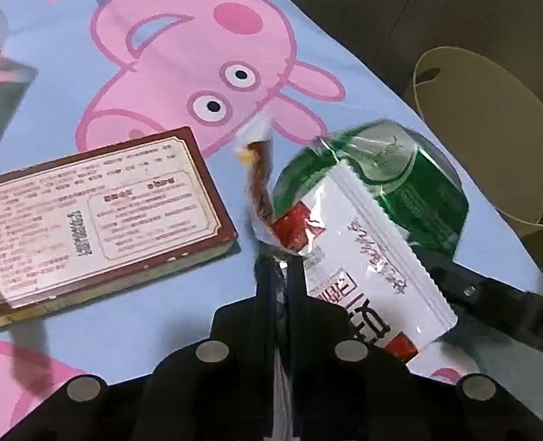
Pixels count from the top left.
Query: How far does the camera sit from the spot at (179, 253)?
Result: 16.4 centimeters.
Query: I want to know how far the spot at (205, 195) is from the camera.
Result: 17.6 centimeters.
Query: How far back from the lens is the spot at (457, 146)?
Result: 47.7 centimeters.
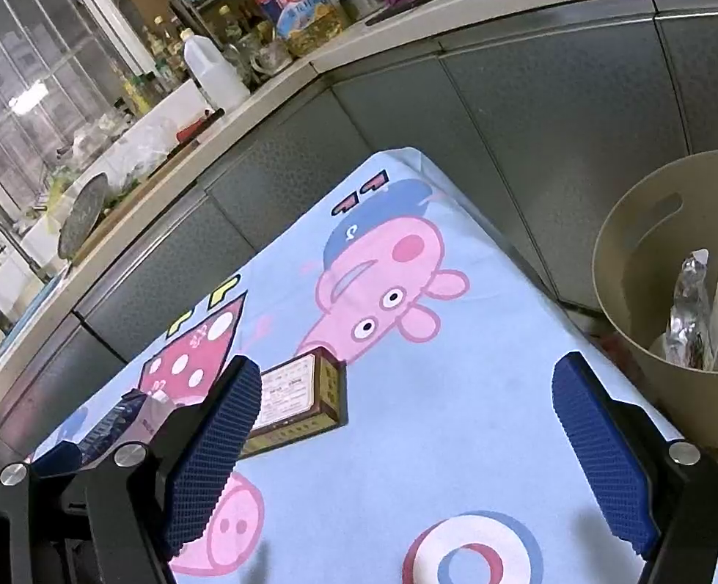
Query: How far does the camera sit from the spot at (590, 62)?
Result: 45.9 centimeters.
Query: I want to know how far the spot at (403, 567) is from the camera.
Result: 21.7 centimeters.
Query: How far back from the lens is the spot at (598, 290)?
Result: 28.1 centimeters.
